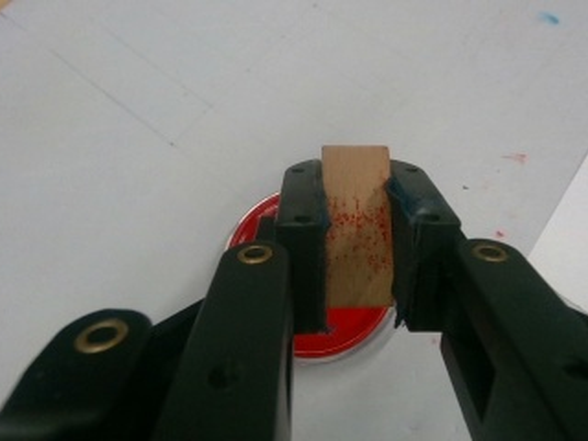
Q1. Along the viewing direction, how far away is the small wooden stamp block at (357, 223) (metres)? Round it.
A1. 0.10m

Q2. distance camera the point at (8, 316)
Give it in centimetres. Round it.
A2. 20cm

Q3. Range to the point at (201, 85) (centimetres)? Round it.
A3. 23cm

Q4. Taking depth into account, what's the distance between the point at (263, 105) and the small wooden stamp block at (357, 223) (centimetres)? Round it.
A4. 14cm

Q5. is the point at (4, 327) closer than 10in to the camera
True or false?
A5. true

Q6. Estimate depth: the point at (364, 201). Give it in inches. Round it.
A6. 4in

